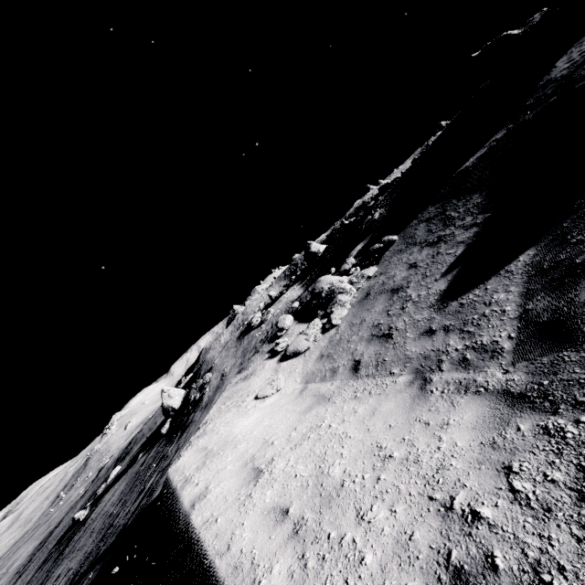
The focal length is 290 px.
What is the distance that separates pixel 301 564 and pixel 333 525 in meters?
0.46

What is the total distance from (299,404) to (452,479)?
482cm

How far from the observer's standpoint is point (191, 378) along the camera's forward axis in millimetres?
43031

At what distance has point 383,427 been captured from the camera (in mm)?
4281

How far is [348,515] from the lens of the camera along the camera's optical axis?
312cm

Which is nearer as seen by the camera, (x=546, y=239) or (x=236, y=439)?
(x=546, y=239)

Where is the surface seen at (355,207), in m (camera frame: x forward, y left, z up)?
(63.12, -13.51, 18.25)

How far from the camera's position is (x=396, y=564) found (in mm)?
2361

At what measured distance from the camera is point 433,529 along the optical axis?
2441mm

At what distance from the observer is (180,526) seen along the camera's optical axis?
475 centimetres

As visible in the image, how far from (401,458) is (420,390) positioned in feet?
4.77

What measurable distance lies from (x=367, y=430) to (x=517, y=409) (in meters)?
2.00

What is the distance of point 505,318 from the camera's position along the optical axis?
465cm

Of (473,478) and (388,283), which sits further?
(388,283)

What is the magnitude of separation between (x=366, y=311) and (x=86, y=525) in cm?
4516

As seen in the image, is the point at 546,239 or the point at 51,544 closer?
the point at 546,239

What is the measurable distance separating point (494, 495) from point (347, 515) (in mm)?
1477

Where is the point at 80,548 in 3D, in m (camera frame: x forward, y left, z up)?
(26.94, 19.49, -23.61)

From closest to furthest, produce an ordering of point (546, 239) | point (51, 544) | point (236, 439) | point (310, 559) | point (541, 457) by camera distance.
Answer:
point (541, 457)
point (310, 559)
point (546, 239)
point (236, 439)
point (51, 544)

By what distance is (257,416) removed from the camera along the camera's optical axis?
784 cm

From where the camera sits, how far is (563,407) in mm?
2791

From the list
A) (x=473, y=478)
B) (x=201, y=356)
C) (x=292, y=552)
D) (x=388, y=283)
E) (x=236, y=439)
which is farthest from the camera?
(x=201, y=356)

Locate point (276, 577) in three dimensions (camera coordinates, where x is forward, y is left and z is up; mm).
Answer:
(2859, 156, -2783)
